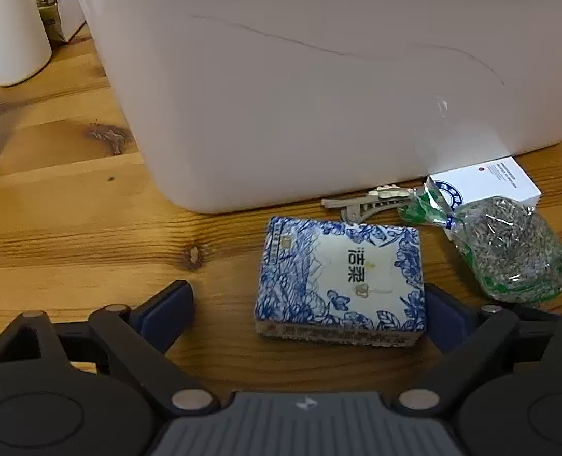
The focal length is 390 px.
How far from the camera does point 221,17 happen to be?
3.67 inches

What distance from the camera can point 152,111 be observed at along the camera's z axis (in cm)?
12.3

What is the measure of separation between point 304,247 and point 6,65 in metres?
0.31

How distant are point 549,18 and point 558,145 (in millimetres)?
141

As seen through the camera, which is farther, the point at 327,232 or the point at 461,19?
the point at 327,232

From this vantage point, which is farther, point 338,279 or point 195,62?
point 338,279

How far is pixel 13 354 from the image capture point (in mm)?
76

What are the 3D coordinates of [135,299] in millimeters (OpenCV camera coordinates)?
(-65, 33, 162)

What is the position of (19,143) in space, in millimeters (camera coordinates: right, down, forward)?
(-189, -55, 226)

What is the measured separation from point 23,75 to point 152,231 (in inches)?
9.17

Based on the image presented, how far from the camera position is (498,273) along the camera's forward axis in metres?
0.14

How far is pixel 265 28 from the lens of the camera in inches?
3.88

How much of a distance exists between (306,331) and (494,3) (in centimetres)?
13.5

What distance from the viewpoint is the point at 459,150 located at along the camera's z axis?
6.73 inches

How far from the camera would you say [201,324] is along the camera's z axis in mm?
156

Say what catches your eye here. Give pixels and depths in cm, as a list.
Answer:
- round wooden worktop [47, 228]: 18.4 cm
- blue-and-white floral rectangular tissue pack [340, 281]: 13.9 cm
- tall beige plastic bin [332, 73]: 11.7 cm

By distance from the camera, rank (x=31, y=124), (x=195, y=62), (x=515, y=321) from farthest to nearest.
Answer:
(x=31, y=124)
(x=195, y=62)
(x=515, y=321)

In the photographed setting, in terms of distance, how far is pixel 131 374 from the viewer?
0.07m
